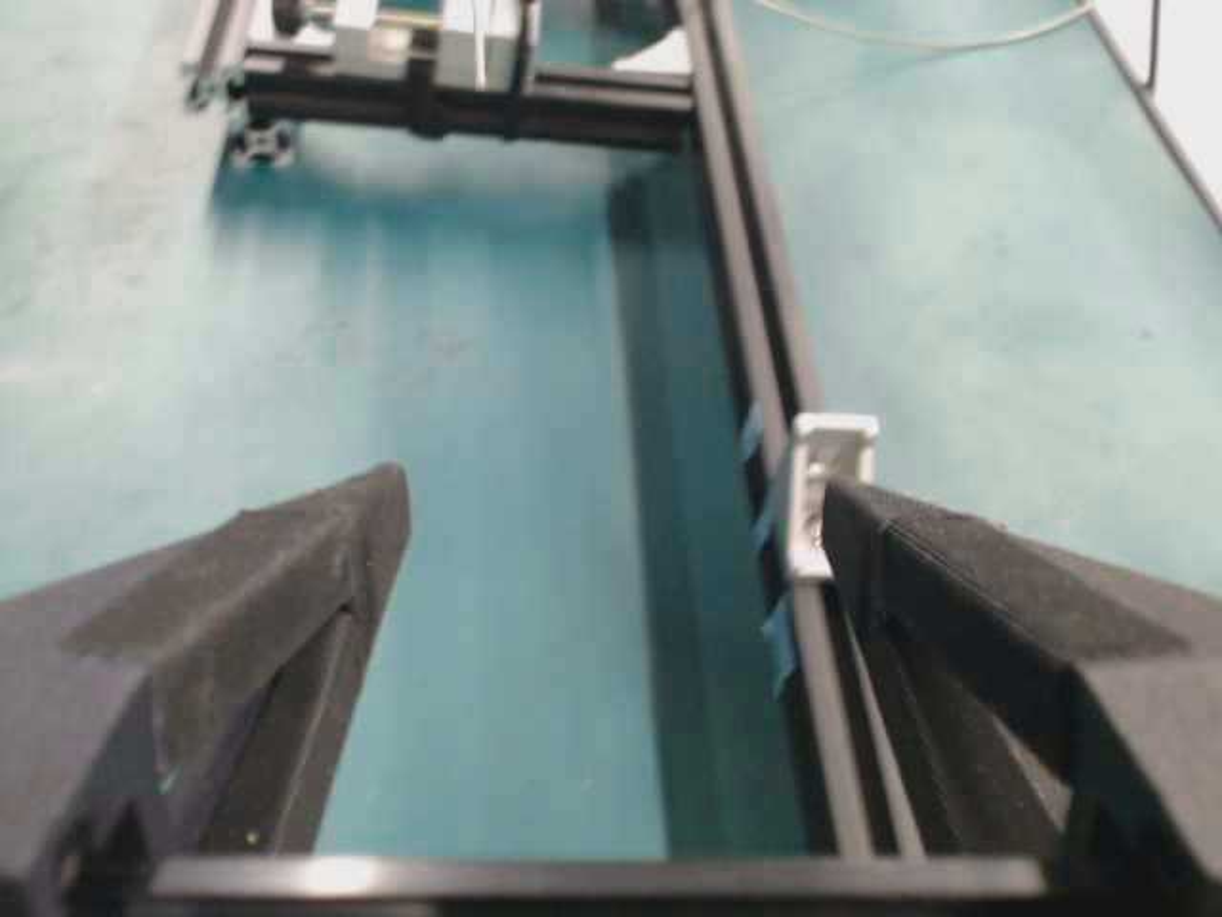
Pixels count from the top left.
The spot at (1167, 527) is 0.0 cm above the work surface.
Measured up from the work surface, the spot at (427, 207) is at 0.0 cm.
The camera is 26.5 cm above the work surface.
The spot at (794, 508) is 4.7 cm above the work surface.
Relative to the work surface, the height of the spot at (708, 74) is 3.3 cm.
